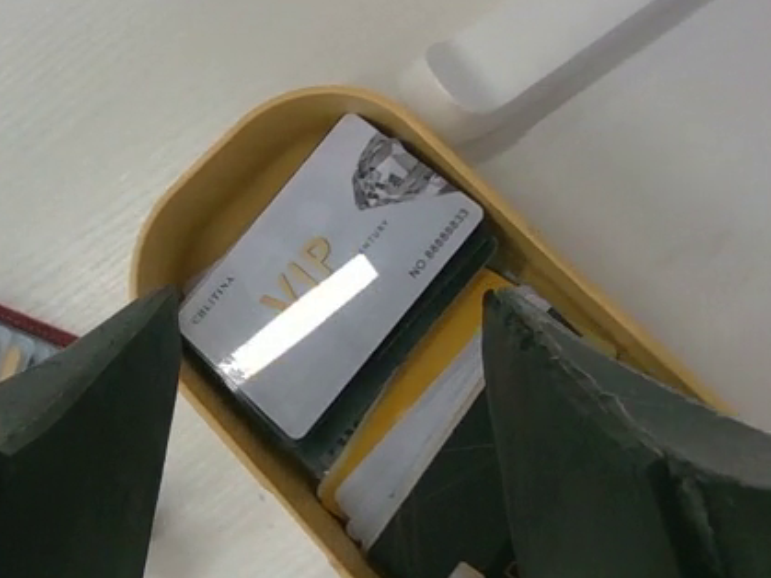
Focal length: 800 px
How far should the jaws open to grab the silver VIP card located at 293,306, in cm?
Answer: Just about 5.2 cm.
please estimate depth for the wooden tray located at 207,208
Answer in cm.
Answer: Maybe 25.2 cm.
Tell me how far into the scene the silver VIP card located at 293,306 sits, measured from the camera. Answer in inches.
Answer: About 9.2 in.
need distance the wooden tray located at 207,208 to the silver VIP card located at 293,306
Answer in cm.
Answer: Around 4.4 cm, point to point.
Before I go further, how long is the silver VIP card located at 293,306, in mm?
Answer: 86 mm.
